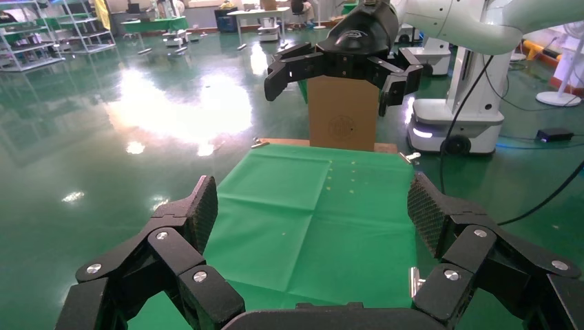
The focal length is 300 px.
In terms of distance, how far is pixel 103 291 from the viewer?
83 millimetres

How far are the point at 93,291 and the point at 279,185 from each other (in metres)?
0.847

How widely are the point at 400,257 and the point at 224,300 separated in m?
0.714

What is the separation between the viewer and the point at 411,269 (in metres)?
0.664

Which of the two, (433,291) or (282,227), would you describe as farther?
(282,227)

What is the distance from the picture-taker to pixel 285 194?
0.897 meters

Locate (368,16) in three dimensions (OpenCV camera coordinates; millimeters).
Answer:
(80, -163, 318)

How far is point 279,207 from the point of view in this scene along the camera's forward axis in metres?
0.849

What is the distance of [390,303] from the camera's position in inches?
24.04

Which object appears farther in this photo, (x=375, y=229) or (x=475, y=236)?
(x=375, y=229)

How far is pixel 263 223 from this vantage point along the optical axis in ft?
2.598

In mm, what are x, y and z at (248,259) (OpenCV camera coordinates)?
(-102, 211, 695)

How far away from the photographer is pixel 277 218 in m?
0.810

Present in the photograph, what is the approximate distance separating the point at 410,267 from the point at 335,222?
213 mm

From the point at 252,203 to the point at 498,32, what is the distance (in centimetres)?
66.8

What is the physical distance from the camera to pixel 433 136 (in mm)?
2012

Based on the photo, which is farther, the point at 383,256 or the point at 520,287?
the point at 383,256
